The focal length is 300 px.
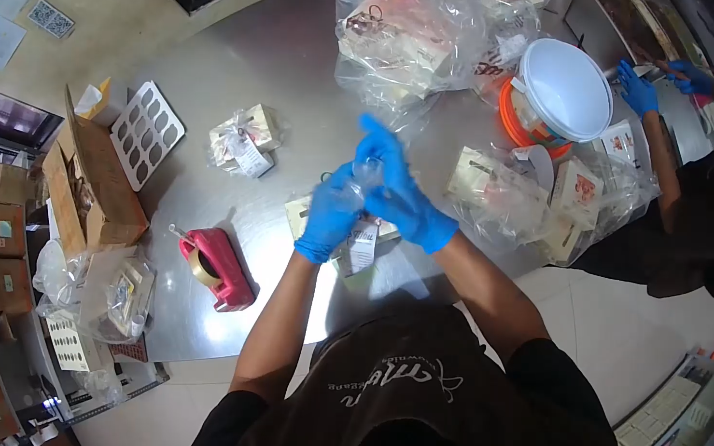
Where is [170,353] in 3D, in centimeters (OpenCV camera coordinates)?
(-52.3, 38.6, 66.6)

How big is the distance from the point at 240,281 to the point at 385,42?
587 millimetres

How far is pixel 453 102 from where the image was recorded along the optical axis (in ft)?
2.175

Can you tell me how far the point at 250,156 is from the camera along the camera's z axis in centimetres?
61.8

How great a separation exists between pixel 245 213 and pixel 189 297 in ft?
0.942

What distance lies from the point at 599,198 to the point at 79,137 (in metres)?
1.360

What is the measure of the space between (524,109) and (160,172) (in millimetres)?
956

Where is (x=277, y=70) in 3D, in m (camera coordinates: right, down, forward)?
(-0.261, -0.520, 0.887)

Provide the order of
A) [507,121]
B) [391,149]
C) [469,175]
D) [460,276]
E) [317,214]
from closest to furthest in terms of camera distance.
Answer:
[391,149]
[460,276]
[317,214]
[469,175]
[507,121]

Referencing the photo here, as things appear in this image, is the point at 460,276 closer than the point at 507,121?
Yes

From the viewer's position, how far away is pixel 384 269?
62.5 cm

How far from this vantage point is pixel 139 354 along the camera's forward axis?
2.230ft

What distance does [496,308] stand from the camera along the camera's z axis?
0.339m

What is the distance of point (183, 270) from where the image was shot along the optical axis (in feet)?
2.278

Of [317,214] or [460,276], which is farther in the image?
[317,214]

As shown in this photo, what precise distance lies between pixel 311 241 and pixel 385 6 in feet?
1.608

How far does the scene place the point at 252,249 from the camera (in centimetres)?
66.5

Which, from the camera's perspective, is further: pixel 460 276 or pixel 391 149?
pixel 460 276

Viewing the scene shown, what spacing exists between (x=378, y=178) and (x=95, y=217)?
74.3 centimetres

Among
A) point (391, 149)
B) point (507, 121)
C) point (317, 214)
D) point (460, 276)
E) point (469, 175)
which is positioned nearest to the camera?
point (391, 149)

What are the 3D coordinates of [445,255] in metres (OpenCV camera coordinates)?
(0.110, 0.041, 0.353)

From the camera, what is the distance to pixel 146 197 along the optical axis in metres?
0.707

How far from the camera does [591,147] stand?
588 mm
